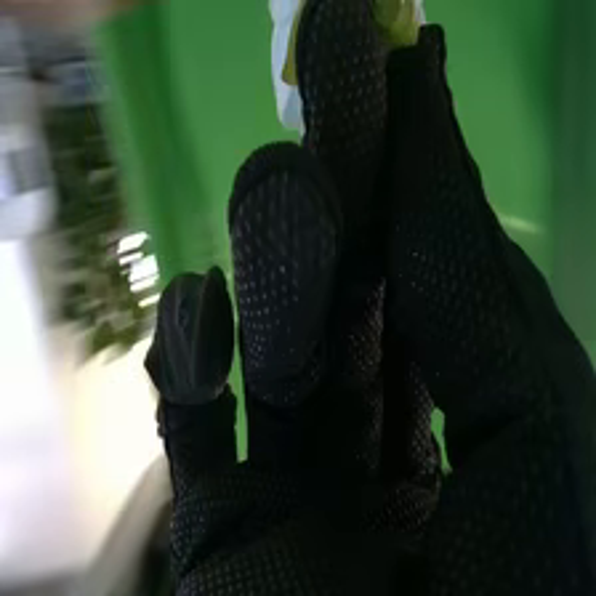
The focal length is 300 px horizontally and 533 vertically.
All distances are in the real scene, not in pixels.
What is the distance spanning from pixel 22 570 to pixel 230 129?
2.789 meters

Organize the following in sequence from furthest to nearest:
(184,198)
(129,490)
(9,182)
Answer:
(129,490) > (9,182) > (184,198)

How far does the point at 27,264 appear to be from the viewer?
6.818 feet

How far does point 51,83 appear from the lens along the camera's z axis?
7.324 ft

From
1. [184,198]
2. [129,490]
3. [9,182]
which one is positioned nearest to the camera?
[184,198]

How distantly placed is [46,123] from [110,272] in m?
0.751

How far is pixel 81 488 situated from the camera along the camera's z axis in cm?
232.1

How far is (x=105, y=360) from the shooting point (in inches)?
102.57

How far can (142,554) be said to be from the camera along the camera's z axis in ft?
9.343

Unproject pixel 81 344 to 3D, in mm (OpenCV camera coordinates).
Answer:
(-1774, 222, 2406)

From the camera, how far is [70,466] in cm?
226.7

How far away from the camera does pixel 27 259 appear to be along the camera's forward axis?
2.081 m

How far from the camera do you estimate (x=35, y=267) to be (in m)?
2.120

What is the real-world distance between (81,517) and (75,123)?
1722 mm

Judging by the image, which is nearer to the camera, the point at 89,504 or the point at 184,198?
the point at 184,198

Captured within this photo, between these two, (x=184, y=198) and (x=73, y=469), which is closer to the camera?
(x=184, y=198)

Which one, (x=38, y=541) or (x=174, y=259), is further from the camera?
(x=38, y=541)

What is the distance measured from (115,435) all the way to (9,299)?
97.7 cm

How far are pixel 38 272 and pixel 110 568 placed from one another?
1463 mm

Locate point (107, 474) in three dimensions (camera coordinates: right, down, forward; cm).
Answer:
(-165.7, 86.6, 255.8)

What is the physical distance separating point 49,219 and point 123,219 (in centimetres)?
48.2

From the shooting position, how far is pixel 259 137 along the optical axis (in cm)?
111.0

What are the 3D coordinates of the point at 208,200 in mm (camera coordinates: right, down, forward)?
(-359, -208, 1172)
